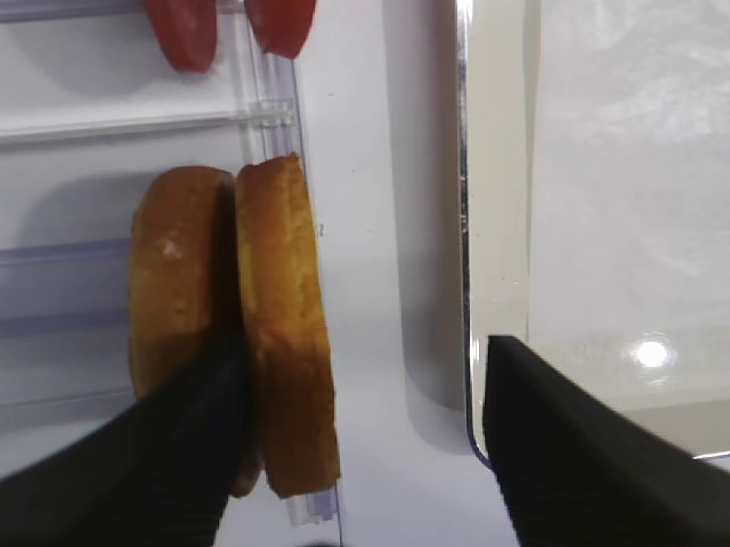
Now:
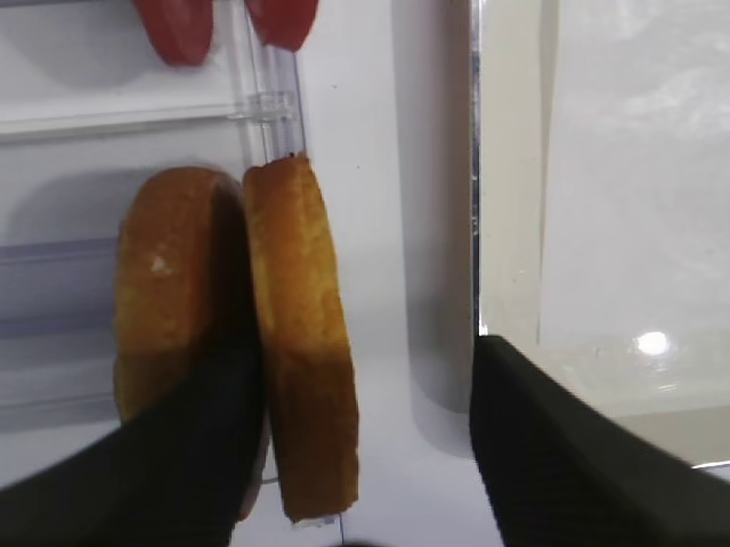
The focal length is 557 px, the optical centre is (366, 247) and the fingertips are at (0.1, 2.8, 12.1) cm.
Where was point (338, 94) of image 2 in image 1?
[335, 102]
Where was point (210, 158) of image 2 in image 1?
[212, 162]
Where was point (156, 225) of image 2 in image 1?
[168, 214]
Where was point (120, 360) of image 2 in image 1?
[132, 337]
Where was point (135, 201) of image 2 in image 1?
[147, 193]
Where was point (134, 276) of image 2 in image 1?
[147, 259]
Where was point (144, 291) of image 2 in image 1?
[157, 272]
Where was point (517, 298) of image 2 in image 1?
[506, 296]
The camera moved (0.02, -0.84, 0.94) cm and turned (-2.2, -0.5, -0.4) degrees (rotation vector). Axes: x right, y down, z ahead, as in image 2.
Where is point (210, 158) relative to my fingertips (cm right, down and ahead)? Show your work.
Match in image 1: (212, 162)
Lens distortion: small
Corrected for the turn = (212, 162) rotated by (2.2, 0.5, 0.4) degrees = (217, 139)
Shift in y = 139 - 158 = -19 px
Pixels from centre = 139 - 247 = -108 px
Depth = (focal length * move down - pixels from centre * move ahead) / shift = (557 * (-0.84) - (-108) * 0.94) / (-19) = (-467.88 - (-101.52)) / (-19) = -366.36 / (-19) = 19.3 cm
Right of the camera = (x - centre x) * depth / focal length = (210 - 366) * 19.3 / 557 = -5.4 cm
Down from the camera = (y - centre y) * depth / focal length = (158 - 247) * 19.3 / 557 = -3.1 cm
Offset = (right, down, depth) - fingertips = (-5.4, -3.1, 19.3) - (0.1, 2.8, 12.1) = (-5.5, -5.9, 7.2) cm
If I closed now, would that point be between the fingertips? no
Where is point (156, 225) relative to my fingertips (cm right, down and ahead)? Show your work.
Match in image 1: (168, 214)
Lens distortion: small
Corrected for the turn = (168, 214) rotated by (2.2, 0.5, 0.4) degrees = (173, 191)
Shift in y = 191 - 225 = -34 px
Pixels from centre = 191 - 247 = -56 px
Depth = (focal length * move down - pixels from centre * move ahead) / shift = (557 * (-0.84) - (-56) * 0.94) / (-34) = (-467.88 - (-52.64)) / (-34) = -415.24 / (-34) = 12.2 cm
Right of the camera = (x - centre x) * depth / focal length = (156 - 366) * 12.2 / 557 = -4.6 cm
Down from the camera = (y - centre y) * depth / focal length = (225 - 247) * 12.2 / 557 = -0.5 cm
Offset = (right, down, depth) - fingertips = (-4.6, -0.5, 12.2) - (0.1, 2.8, 12.1) = (-4.7, -3.3, 0.1) cm
If I closed now, would that point be between the fingertips? no
